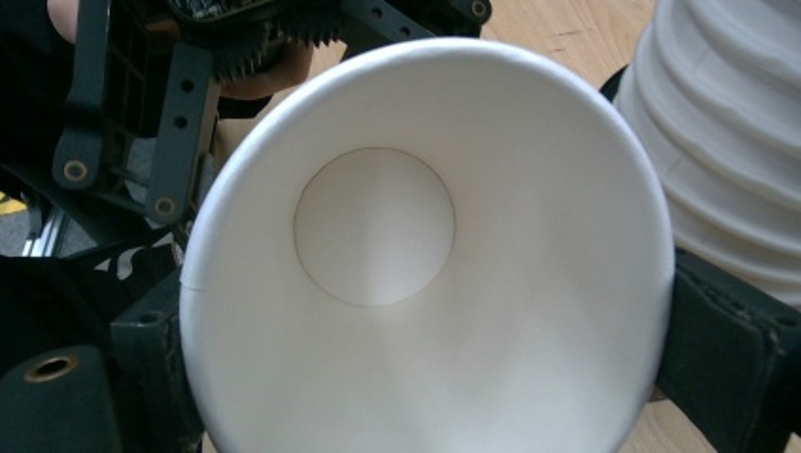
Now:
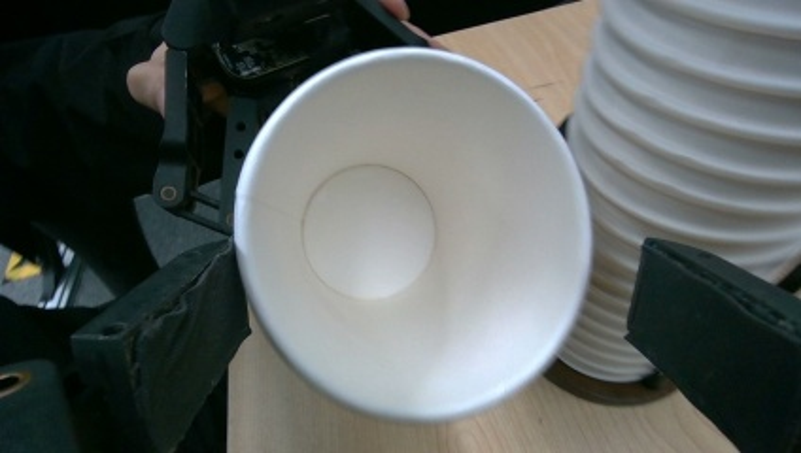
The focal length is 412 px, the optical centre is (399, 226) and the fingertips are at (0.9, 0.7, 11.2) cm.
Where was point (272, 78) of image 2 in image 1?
[237, 22]
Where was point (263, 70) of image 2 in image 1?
[224, 11]
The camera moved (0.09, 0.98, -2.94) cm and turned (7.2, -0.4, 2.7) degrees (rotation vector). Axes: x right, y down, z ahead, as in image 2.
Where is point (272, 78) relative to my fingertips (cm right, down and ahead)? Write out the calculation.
In image 1: (237, 22)
Lens distortion: small
Corrected for the turn = (237, 22) rotated by (-7.2, 0.4, -2.7) degrees = (241, 91)
Shift in x = 241 - 272 = -31 px
Pixels from centre = 241 - 399 = -158 px
Depth = (focal length * move right - pixels from centre * move ahead) / shift = (412 * 0.09 - (-158) * (-2.94)) / (-31) = (37.08 - 464.52) / (-31) = -427.44 / (-31) = 13.8 cm
Right of the camera = (x - centre x) * depth / focal length = (272 - 399) * 13.8 / 412 = -4.3 cm
Down from the camera = (y - centre y) * depth / focal length = (78 - 226) * 13.8 / 412 = -5.0 cm
From the fingertips = (right, down, depth) - fingertips = (-4.3, -5.0, 13.8) - (0.9, 0.7, 11.2) = (-5.2, -5.7, 2.6) cm
Between the fingers? no
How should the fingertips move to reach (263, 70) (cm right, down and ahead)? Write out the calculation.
In image 1: (224, 11)
Lens distortion: small
Corrected for the turn = (224, 11) rotated by (-7.2, 0.4, -2.7) degrees = (228, 81)
Shift in x = 228 - 263 = -35 px
Pixels from centre = 228 - 399 = -171 px
Depth = (focal length * move right - pixels from centre * move ahead) / shift = (412 * 0.09 - (-171) * (-2.94)) / (-35) = (37.08 - 502.74) / (-35) = -465.66 / (-35) = 13.3 cm
Right of the camera = (x - centre x) * depth / focal length = (263 - 399) * 13.3 / 412 = -4.4 cm
Down from the camera = (y - centre y) * depth / focal length = (70 - 226) * 13.3 / 412 = -5.0 cm
From the fingertips = (right, down, depth) - fingertips = (-4.4, -5.0, 13.3) - (0.9, 0.7, 11.2) = (-5.3, -5.7, 2.1) cm
Between the fingers? no
